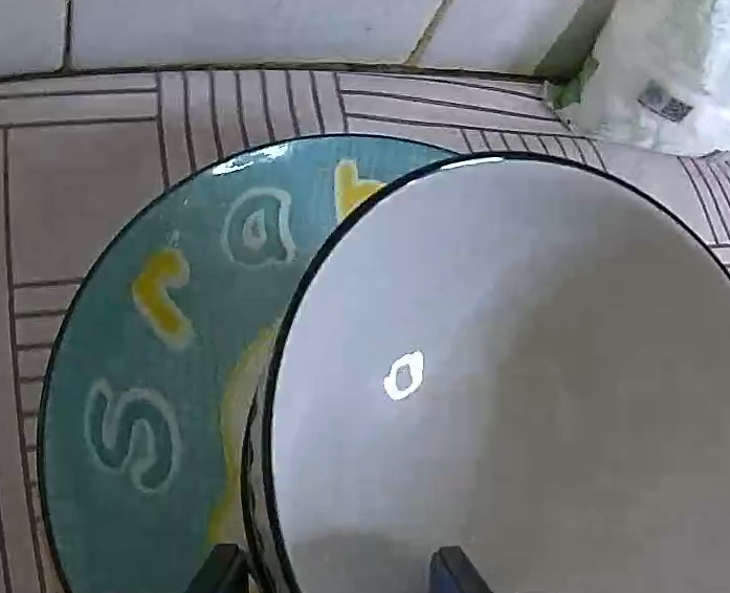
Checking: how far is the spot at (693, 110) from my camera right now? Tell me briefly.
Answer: Maybe 31.4 cm.
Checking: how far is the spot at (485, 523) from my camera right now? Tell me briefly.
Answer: Maybe 17.2 cm.
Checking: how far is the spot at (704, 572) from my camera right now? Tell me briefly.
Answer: Maybe 15.5 cm.
